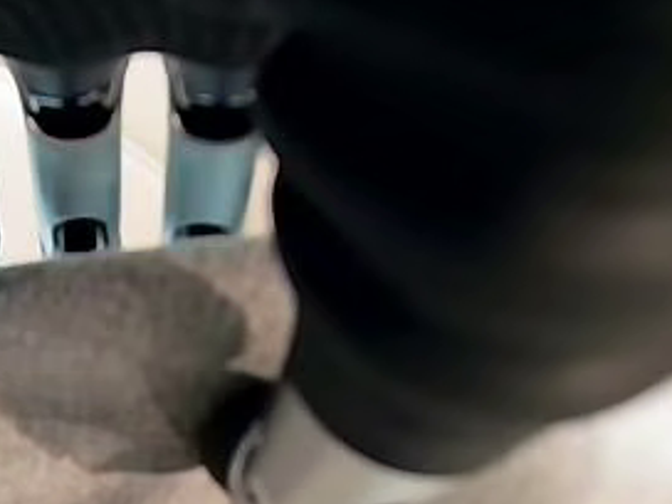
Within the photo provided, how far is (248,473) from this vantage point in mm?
109

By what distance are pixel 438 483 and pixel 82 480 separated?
5.9 centimetres

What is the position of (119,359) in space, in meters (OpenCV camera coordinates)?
(-0.033, 0.016, 0.112)

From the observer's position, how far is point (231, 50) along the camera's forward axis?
3.45 inches

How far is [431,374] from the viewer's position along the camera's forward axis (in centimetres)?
6.6

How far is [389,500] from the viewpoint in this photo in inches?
3.60

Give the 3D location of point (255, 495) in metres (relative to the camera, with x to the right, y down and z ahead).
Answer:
(-0.011, 0.035, 0.107)

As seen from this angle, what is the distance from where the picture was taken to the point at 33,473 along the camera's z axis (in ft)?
0.355

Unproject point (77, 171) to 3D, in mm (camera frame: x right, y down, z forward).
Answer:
(-47, -15, 138)

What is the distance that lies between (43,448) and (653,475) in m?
0.111

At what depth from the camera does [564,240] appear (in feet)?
0.179

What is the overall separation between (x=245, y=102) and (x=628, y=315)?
0.235 ft

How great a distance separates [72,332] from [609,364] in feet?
0.250

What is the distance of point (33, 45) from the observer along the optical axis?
8.8 cm

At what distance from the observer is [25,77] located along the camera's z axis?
11.0 cm

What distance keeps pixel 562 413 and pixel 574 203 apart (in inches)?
0.75

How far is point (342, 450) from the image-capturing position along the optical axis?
8.5 centimetres
